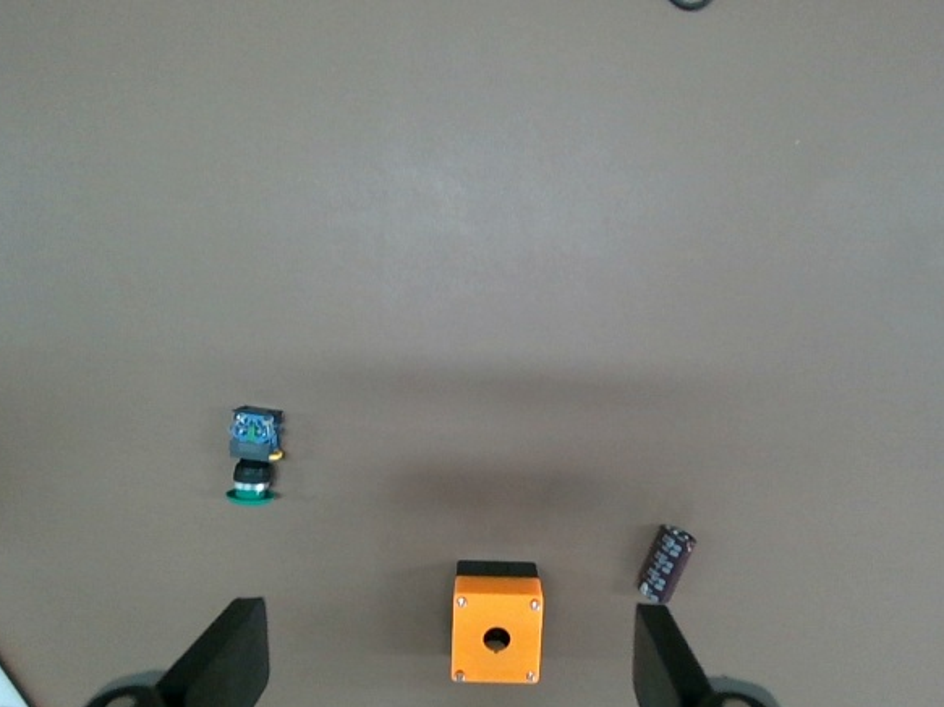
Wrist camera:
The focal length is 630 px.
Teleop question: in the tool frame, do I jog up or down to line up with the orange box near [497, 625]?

Down.

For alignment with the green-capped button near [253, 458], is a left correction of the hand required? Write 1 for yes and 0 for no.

1

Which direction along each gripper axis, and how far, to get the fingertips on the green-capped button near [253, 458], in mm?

Left: 185 mm, down: 35 mm, forward: 345 mm.

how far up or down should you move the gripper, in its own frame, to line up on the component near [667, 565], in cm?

Down: 13.2 cm.

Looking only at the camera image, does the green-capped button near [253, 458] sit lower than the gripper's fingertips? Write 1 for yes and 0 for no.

0.

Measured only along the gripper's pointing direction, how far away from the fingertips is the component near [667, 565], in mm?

357 mm.

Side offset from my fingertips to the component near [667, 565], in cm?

Right: 16.0 cm.

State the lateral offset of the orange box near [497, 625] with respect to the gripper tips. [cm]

Right: 1.4 cm.

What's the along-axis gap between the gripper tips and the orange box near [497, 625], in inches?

12.6 in.

